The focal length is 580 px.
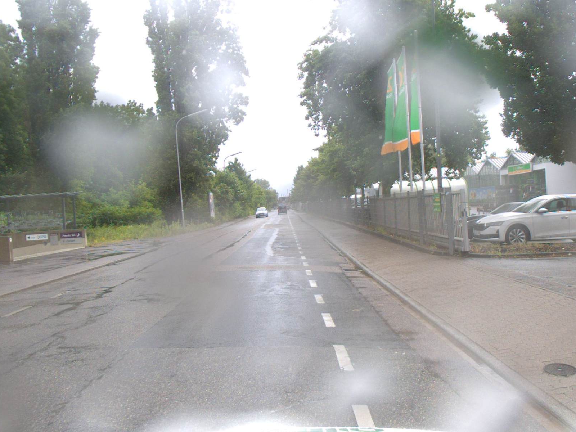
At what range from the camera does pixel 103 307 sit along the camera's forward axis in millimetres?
9904

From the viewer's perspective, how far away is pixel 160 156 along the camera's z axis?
199 feet

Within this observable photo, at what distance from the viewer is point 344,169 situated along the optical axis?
117ft

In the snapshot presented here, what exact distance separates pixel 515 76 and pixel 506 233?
14.3 ft

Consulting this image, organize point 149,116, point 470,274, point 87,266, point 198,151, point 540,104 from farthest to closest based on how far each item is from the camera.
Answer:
point 149,116
point 198,151
point 87,266
point 540,104
point 470,274

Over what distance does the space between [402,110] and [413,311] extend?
15.3 meters

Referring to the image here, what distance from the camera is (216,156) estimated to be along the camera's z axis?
62.7 m

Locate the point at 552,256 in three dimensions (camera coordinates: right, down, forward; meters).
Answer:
(6.44, 0.95, 13.94)

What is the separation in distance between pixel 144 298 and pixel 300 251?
10866mm

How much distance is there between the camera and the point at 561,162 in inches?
601

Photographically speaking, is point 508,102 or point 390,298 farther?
point 508,102

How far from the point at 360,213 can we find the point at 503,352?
27.2 m

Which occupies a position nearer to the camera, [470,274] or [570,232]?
[470,274]

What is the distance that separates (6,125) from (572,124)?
5976 centimetres

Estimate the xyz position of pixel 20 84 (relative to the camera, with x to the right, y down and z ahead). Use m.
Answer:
(-31.79, -14.85, 70.10)

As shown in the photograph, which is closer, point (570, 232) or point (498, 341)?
point (498, 341)

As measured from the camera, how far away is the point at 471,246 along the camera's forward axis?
1677 centimetres

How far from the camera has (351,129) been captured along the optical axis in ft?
102

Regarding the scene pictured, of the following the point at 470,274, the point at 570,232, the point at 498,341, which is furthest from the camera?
the point at 570,232

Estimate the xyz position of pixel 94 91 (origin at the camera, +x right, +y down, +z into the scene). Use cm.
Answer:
(-2101, -1289, 6384)

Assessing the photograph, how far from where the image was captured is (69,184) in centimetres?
6433

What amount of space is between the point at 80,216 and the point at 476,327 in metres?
75.6

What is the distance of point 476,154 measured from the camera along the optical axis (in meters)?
27.1
